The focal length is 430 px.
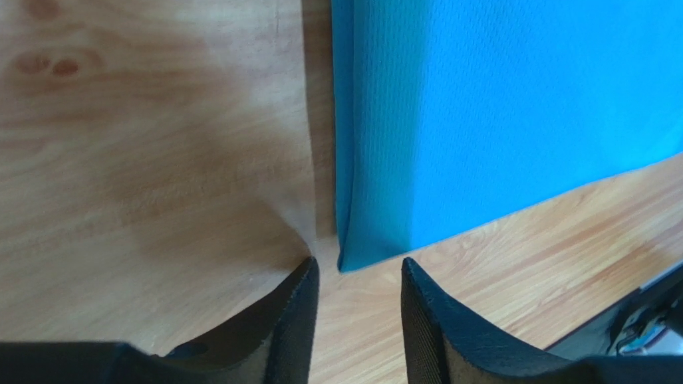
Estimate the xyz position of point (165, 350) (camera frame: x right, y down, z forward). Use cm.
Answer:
(-5.6, 5.1, 13.7)

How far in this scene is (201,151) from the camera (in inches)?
4.33

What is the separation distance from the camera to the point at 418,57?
124 mm

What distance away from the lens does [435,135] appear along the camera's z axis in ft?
0.471

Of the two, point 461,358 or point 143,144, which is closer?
point 461,358

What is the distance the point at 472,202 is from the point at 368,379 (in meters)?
0.105

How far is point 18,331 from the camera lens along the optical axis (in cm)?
10.9

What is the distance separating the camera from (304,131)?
122 millimetres

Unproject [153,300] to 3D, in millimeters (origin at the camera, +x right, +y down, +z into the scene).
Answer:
(-54, 31, 125)

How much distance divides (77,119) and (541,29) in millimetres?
139

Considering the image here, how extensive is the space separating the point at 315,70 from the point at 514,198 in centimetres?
11.8

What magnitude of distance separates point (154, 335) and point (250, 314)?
0.180 feet

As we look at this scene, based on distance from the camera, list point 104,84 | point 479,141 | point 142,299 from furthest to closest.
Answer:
1. point 479,141
2. point 142,299
3. point 104,84

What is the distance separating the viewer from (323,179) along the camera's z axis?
134 mm

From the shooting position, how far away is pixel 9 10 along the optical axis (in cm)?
8.0

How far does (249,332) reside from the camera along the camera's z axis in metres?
0.083

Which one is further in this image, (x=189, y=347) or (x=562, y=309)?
(x=562, y=309)

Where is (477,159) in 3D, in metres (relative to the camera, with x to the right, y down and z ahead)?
(0.051, -0.012, 0.161)

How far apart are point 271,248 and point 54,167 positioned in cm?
6.2

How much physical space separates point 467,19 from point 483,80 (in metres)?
0.023

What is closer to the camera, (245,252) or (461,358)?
(461,358)

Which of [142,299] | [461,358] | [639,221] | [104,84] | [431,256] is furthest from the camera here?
[639,221]

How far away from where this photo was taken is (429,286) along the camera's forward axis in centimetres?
11.3
